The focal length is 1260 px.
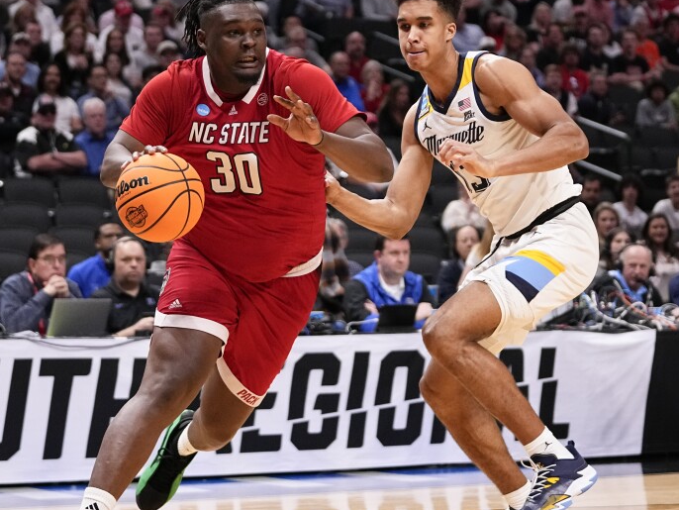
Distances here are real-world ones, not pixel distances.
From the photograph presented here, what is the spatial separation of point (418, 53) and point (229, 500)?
9.61ft

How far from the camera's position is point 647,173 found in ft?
48.3

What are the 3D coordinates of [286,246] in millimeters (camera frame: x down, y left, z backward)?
(-35, 208, -4951)

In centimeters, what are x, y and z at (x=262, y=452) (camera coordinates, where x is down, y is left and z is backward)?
(124, 48, -792)

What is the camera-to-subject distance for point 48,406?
7.44 metres

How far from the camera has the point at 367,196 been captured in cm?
1173

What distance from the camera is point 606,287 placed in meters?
9.36

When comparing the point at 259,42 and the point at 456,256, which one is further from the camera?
the point at 456,256

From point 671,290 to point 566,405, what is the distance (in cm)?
202

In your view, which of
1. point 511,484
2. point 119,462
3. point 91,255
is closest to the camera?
point 119,462

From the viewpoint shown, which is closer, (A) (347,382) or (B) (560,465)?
(B) (560,465)

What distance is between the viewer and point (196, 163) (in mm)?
4821

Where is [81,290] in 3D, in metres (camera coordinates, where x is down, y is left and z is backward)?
(0.27, 1.92, -9.37)

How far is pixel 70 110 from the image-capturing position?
39.8ft

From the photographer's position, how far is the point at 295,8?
15119mm

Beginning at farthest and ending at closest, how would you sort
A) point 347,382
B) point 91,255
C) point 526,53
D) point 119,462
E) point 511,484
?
point 526,53 > point 91,255 > point 347,382 > point 511,484 > point 119,462

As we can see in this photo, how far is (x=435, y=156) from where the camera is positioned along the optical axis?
532 cm

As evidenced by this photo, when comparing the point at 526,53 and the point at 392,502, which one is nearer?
the point at 392,502

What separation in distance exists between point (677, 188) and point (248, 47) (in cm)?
931

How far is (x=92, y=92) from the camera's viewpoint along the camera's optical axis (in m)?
12.2

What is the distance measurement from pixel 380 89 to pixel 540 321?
5.77m

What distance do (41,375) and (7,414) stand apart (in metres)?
0.29

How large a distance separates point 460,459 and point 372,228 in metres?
3.67
